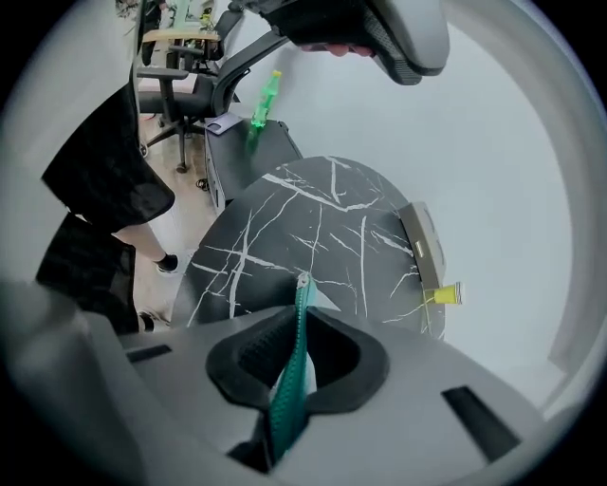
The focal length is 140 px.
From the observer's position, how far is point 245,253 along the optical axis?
0.14 meters

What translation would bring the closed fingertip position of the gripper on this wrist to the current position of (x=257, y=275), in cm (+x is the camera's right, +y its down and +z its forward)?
(-3.9, -1.5, 3.4)

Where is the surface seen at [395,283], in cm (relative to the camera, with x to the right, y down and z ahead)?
(18.8, 9.1, 25.3)

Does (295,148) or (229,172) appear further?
(295,148)

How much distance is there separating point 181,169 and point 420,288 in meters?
1.36

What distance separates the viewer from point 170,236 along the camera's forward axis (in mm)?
640

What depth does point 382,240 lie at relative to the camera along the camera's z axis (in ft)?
0.88

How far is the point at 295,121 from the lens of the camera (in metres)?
0.73

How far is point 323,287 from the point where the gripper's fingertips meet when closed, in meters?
0.07

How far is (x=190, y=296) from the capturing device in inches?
4.12

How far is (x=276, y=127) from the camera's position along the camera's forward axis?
1.875ft

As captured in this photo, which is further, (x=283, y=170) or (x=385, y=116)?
(x=385, y=116)

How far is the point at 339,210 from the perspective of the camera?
0.23m

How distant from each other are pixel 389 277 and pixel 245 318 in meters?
0.26

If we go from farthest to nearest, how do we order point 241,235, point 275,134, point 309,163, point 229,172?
1. point 275,134
2. point 229,172
3. point 309,163
4. point 241,235

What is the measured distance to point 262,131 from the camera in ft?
1.71

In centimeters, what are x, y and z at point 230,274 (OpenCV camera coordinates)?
(-6.9, 3.5, 12.8)

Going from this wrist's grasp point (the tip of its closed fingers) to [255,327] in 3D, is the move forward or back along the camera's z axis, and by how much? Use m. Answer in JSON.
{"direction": "back", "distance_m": 0.035}

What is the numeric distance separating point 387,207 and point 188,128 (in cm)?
126.3

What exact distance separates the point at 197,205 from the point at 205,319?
0.90m

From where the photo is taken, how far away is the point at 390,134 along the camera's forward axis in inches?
16.84

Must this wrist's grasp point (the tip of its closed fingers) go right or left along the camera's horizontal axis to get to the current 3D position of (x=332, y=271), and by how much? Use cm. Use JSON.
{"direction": "right", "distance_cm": 4.7}

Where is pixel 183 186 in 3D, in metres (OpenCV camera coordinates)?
(-0.766, -0.334, 0.736)

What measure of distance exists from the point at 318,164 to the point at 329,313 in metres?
0.24

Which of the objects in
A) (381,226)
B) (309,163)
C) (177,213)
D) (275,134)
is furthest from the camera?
(177,213)

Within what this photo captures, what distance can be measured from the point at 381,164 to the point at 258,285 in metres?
0.62
